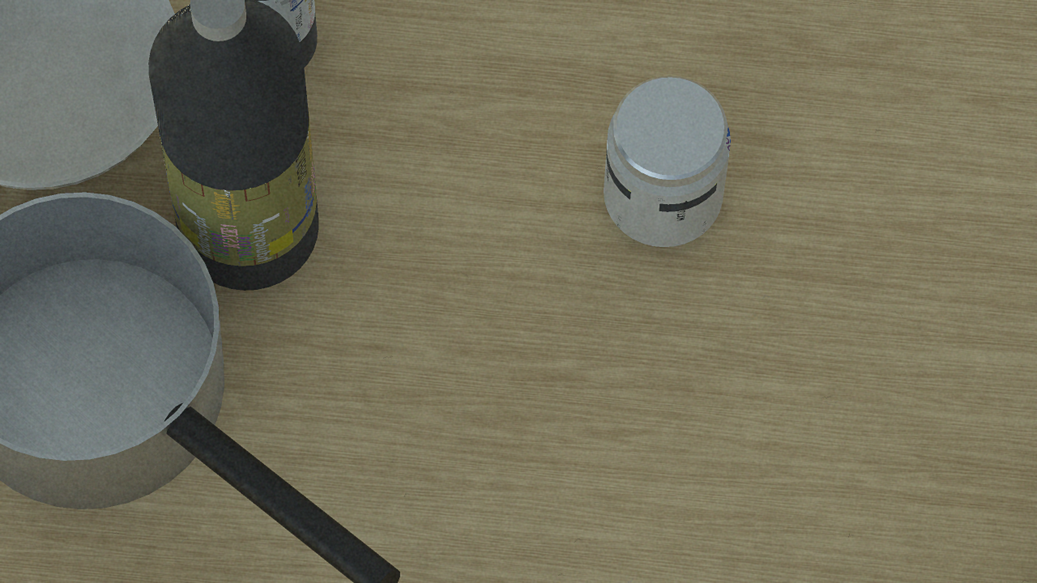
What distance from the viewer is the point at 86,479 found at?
2.352 m

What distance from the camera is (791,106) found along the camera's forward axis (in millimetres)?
2510

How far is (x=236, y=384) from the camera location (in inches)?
95.92

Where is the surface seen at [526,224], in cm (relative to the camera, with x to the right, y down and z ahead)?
(0.5, -4.2, 247.8)

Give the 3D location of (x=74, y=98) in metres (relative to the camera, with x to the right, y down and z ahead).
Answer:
(-0.278, -0.121, 2.503)

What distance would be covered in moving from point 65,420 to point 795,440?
1.456ft

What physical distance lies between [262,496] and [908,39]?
53.5cm

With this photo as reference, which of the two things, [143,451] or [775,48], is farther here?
[775,48]

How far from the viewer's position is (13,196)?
2.482 m

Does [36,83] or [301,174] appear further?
[36,83]

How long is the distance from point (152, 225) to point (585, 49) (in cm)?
31.5

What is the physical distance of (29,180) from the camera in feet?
8.055

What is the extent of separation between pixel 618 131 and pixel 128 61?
1.084 feet

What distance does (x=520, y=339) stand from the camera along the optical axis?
8.034ft

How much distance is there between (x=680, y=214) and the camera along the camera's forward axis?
7.940 feet

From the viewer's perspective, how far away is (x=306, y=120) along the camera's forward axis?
231.5cm
